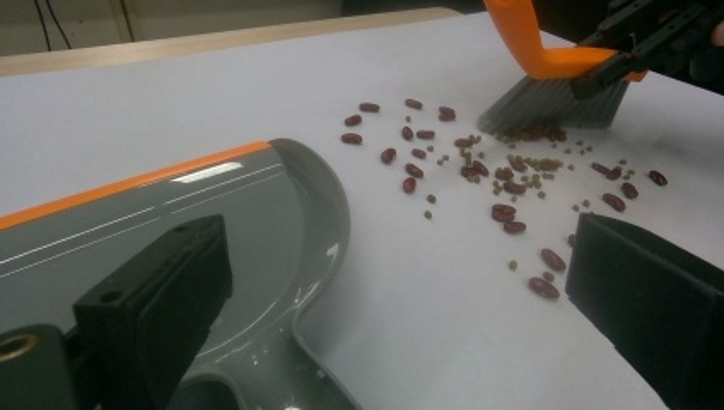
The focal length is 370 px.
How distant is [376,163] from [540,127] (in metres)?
0.177

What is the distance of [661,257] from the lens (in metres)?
0.070

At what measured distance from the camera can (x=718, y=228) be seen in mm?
268

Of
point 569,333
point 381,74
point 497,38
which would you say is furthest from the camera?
point 497,38

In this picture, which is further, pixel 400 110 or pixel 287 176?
pixel 400 110

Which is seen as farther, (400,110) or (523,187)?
(400,110)

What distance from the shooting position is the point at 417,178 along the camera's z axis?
0.263 meters

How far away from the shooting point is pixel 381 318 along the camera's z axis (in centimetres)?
17.7

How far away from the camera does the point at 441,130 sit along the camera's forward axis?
31.7cm

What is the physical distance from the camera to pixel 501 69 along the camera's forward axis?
44.5 centimetres

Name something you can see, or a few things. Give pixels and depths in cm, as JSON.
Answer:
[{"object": "grey dustpan", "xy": [171, 205], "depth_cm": 20.7}]

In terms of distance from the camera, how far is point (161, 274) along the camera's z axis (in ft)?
0.211

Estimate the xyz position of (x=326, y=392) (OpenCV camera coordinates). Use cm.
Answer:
(-1.1, 5.9, 11.6)

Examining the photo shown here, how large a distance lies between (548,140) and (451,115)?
0.089 meters

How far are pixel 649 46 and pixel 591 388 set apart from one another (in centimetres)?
24.5

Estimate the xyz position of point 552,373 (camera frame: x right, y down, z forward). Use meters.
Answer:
(0.087, 0.077, 0.168)

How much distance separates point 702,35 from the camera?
25.6 cm

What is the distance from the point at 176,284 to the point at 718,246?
1.091ft
